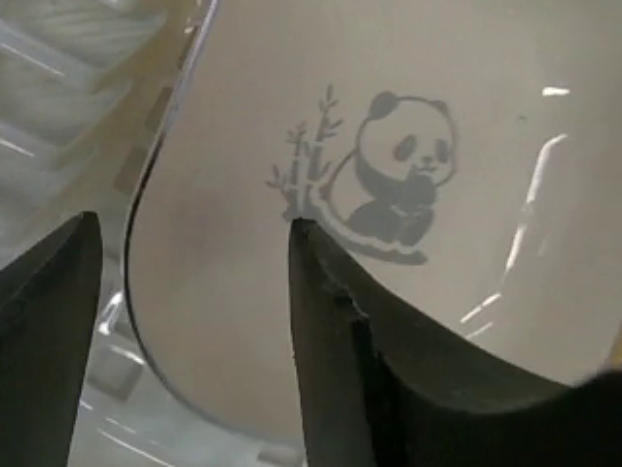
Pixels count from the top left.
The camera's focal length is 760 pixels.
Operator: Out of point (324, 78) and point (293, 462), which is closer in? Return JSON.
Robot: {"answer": "point (324, 78)"}
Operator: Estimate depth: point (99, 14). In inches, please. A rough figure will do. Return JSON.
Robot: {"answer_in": 9}
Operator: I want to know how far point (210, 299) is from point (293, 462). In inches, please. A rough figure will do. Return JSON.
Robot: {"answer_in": 4}
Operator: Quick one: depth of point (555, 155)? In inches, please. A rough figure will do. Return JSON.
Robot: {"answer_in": 9}
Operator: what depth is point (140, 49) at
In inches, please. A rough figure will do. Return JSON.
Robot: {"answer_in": 9}
